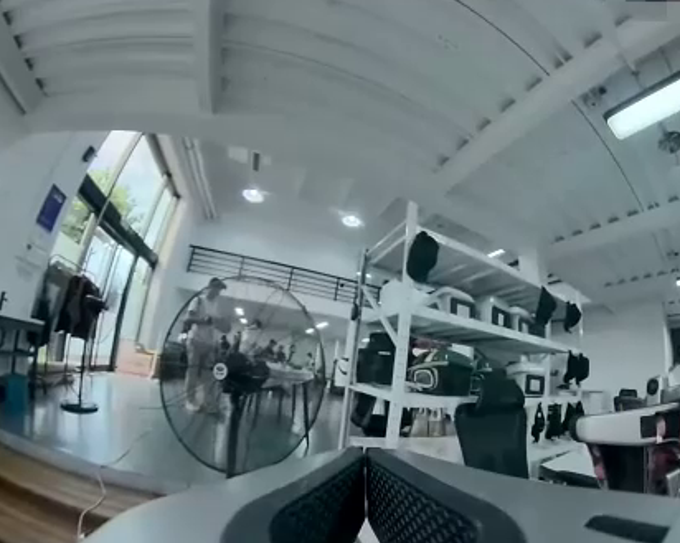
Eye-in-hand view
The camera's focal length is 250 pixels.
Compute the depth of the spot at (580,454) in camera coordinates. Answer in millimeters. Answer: 900mm
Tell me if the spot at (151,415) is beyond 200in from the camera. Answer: Nope
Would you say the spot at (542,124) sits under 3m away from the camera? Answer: Yep
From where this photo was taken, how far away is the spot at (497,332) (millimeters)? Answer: 1258mm
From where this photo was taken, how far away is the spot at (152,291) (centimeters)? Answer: 515.2cm
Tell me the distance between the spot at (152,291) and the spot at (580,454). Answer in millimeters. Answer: 7347mm
